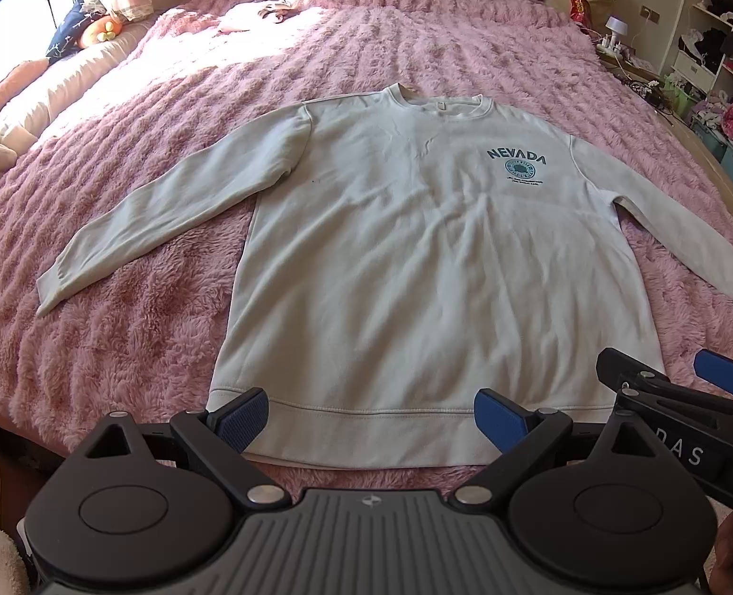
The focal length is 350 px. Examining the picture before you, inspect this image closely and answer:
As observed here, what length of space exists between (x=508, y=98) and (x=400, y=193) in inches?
16.17

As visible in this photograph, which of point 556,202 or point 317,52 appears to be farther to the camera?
point 317,52

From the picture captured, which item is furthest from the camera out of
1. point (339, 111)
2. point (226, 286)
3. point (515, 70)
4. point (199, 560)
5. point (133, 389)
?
point (515, 70)

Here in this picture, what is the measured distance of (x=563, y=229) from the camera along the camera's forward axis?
395 mm

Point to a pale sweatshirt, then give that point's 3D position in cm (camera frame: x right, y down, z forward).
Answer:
(429,256), at (6.6, -4.3, 36.7)

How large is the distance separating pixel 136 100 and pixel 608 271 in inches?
40.13

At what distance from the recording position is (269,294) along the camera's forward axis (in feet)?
1.084

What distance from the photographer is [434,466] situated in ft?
0.861

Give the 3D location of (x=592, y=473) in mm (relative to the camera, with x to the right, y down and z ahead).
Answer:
(48, 37, 57)

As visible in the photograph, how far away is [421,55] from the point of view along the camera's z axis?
748 millimetres

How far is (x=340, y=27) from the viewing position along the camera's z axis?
934 millimetres

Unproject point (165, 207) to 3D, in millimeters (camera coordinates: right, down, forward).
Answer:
(-271, -123, 414)

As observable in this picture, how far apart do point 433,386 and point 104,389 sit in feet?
1.062

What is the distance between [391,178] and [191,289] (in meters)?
0.279

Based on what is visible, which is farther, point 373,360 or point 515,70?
point 515,70

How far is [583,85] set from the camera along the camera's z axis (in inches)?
28.34

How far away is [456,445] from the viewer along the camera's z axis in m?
0.272

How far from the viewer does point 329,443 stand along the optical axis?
26.9cm
